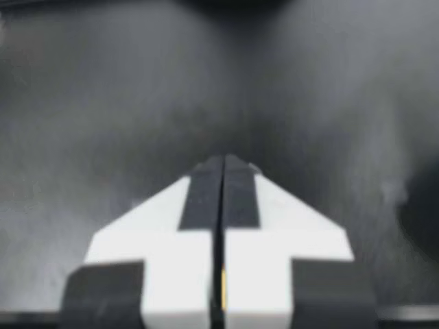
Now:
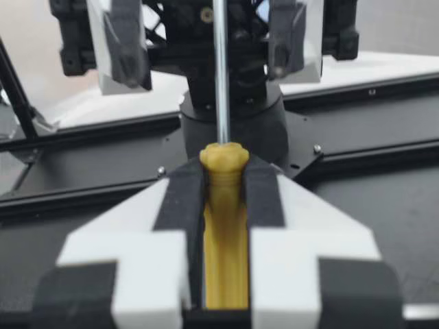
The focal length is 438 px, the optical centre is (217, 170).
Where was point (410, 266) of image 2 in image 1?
[390, 38]
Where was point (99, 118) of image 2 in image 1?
out of view
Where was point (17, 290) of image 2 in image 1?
[38, 58]
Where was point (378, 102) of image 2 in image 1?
out of view
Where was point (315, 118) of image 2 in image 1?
out of view
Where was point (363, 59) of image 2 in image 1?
out of view
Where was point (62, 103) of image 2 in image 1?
out of view
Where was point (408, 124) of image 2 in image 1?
out of view
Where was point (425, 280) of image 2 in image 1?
[400, 49]
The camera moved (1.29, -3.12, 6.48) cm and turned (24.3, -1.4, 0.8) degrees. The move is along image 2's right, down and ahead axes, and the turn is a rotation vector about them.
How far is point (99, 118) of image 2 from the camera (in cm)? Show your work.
Match in image 1: out of view, so can't triangulate
Depth by eye: about 70.9 cm
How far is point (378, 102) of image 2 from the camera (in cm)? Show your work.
Match in image 1: out of view, so can't triangulate
Depth by eye: about 66.2 cm
